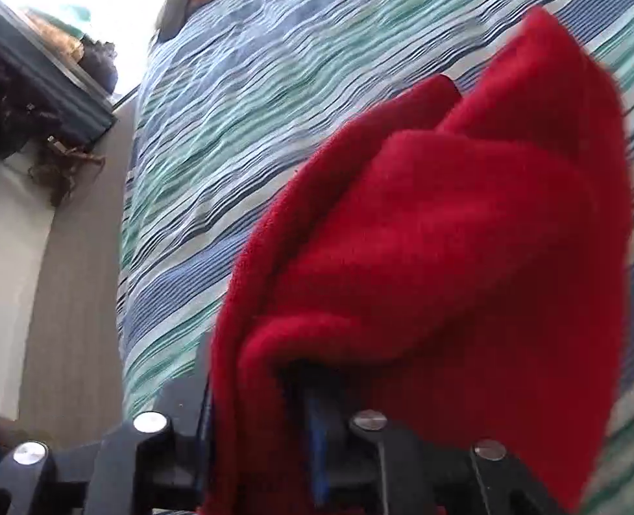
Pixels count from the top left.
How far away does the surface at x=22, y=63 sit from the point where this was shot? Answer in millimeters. About 1590 millimeters from the camera.
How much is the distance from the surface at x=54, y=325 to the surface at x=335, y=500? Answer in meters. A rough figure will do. Close to 1.77 meters.
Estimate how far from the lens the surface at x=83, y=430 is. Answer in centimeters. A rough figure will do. Looks like 106 centimeters.
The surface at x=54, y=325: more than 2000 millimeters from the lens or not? no
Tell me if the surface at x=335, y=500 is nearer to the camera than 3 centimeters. no
